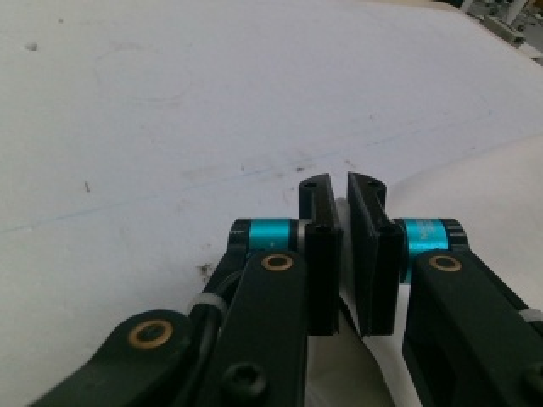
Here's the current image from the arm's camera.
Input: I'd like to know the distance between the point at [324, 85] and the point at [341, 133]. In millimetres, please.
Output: 51mm
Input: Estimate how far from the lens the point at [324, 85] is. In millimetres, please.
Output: 252mm
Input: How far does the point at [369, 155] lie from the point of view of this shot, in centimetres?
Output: 21.2cm
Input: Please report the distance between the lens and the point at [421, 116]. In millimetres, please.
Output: 261mm
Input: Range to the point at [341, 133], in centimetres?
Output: 21.9cm
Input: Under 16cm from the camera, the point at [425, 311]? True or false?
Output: True
